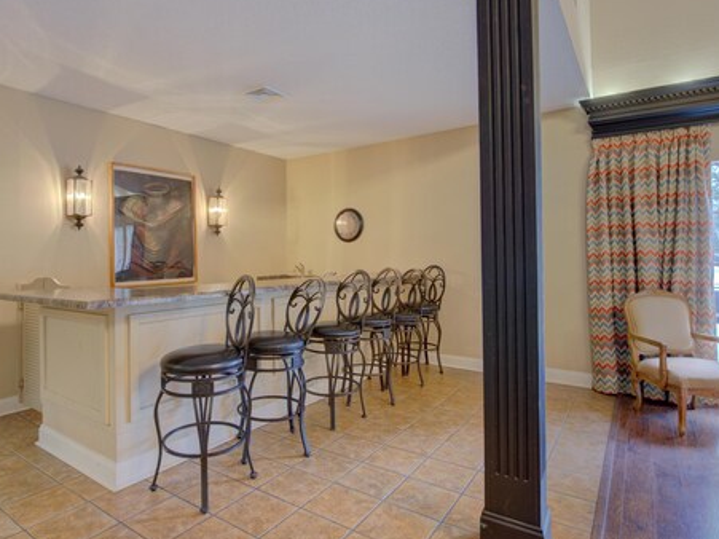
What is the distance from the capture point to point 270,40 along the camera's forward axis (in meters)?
2.82

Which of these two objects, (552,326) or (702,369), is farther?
(552,326)

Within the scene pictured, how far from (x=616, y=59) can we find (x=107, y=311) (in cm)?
423

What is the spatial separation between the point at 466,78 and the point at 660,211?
192 cm

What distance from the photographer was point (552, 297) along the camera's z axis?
14.9 feet

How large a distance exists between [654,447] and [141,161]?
464cm

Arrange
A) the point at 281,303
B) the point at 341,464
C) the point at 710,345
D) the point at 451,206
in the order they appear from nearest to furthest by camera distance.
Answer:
the point at 341,464 → the point at 281,303 → the point at 710,345 → the point at 451,206

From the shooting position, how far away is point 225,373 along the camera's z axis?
7.19 ft

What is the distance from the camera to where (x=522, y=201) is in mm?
1826

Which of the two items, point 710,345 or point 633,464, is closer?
point 633,464

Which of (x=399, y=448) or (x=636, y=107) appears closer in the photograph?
(x=399, y=448)

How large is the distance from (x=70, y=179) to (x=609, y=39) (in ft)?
15.0

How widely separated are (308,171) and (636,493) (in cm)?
469

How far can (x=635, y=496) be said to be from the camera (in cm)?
250

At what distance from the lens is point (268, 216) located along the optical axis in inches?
230

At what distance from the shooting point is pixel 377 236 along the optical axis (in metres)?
5.46

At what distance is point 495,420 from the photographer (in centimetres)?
191

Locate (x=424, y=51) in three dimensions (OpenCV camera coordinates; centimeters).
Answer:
(43, -148, 312)

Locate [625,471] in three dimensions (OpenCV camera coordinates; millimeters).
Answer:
(1448, 1110, 2776)

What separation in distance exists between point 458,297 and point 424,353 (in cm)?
69

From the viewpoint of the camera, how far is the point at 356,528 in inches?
81.3

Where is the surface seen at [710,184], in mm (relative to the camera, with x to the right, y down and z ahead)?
(2685, -674, 3883)

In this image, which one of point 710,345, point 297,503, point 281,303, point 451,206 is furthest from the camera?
point 451,206
